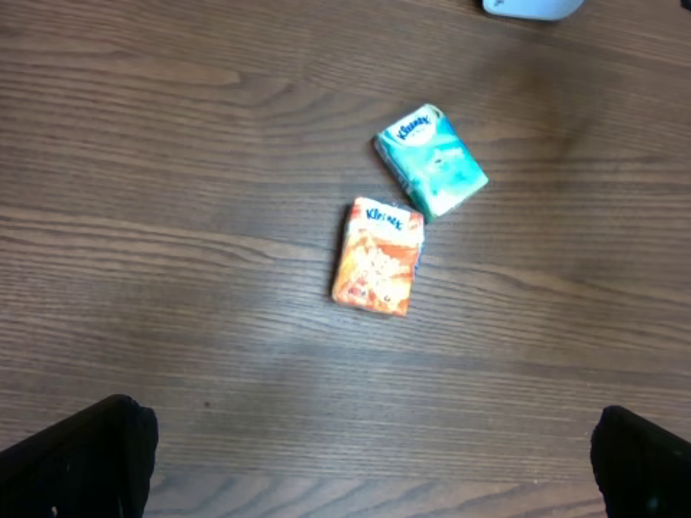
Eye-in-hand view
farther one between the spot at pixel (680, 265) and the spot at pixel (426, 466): the spot at pixel (680, 265)
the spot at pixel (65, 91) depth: 0.33 m
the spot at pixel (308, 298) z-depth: 0.34 m
